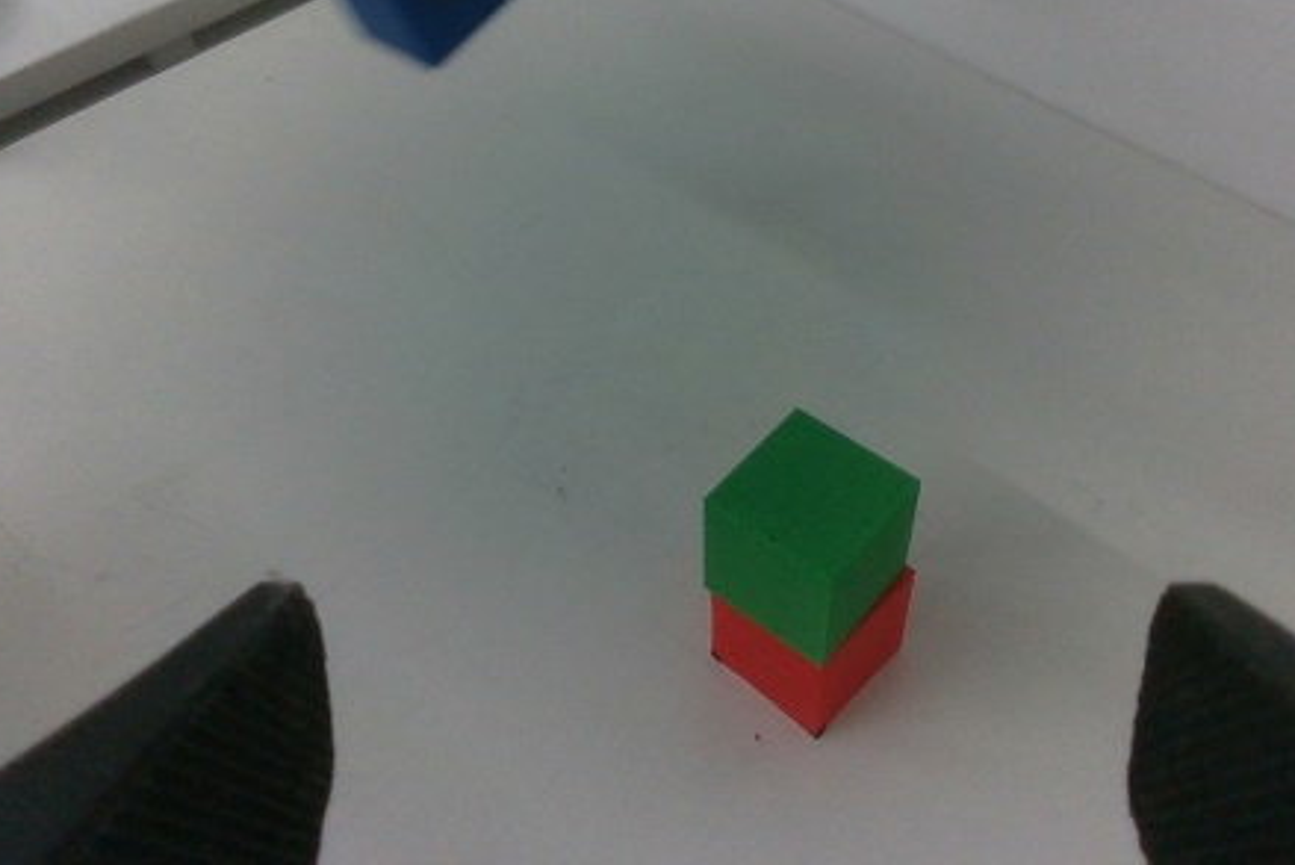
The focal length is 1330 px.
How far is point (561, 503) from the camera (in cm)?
54.2
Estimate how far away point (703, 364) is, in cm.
58.9
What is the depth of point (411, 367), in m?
0.593
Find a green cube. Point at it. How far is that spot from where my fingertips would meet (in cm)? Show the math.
Where the fingertips would meet: pixel (735, 686), depth ~ 11.9 cm
Green cube: pixel (815, 506), depth ~ 41.4 cm
Ahead = object depth - fingertip depth = 41.4 - 11.9 = 29.5 cm
Right of the fingertips ~ 4.1 cm
Down from the fingertips ~ 2.3 cm
Straight-line distance = sqrt(ahead**2 + right**2 + down**2) = sqrt(29.5**2 + 4.1**2 + 2.3**2) = 29.9 cm
